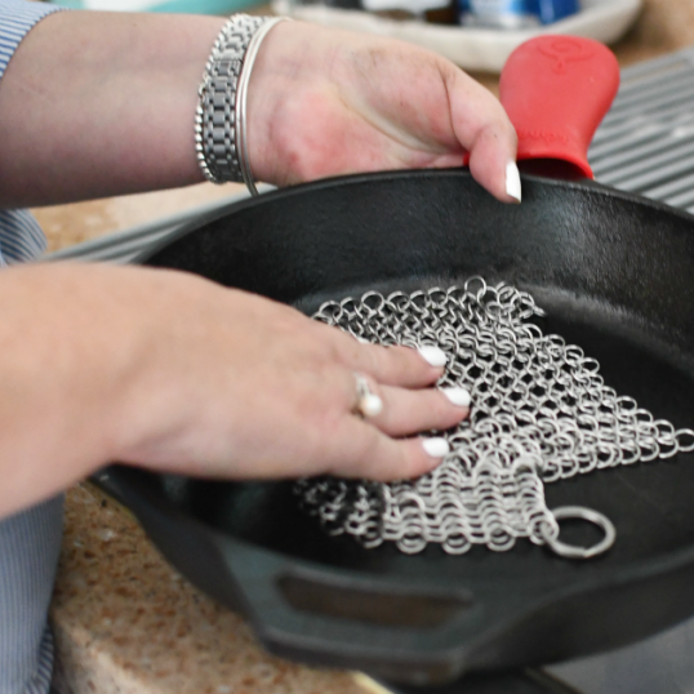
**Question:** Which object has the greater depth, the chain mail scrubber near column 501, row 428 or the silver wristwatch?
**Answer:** silver wristwatch

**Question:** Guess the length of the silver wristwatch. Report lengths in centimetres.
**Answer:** 7

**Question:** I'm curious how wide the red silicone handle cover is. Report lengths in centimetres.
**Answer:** 5

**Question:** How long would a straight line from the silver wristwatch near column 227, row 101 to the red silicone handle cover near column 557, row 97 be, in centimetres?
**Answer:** 14

